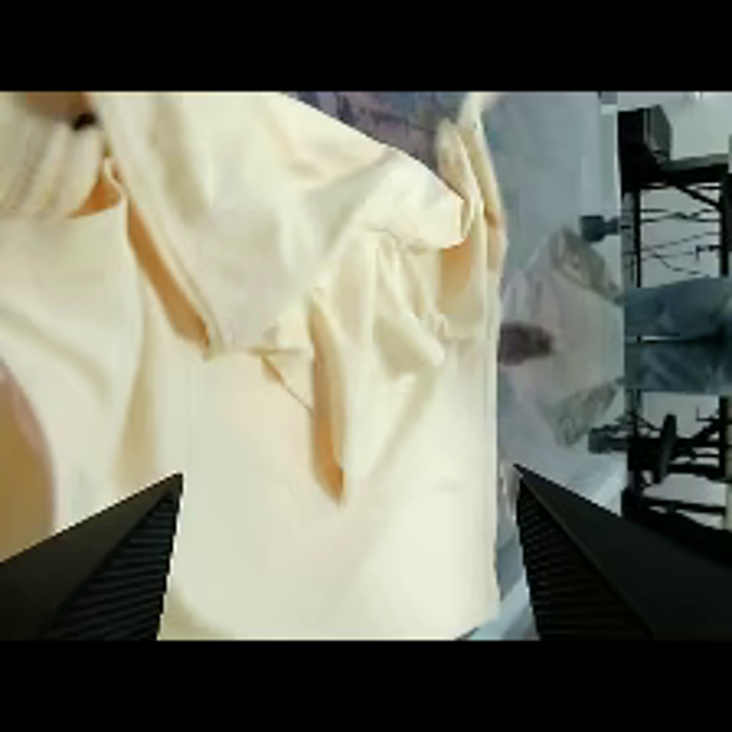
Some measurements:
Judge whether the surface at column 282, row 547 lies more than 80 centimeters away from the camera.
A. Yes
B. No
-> B. No
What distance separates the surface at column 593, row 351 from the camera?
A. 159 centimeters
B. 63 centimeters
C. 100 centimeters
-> C. 100 centimeters
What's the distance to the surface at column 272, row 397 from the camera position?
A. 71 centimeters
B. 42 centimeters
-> B. 42 centimeters
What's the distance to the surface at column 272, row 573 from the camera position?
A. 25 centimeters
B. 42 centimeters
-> B. 42 centimeters
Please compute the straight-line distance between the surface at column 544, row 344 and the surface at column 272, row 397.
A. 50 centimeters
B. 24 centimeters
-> A. 50 centimeters
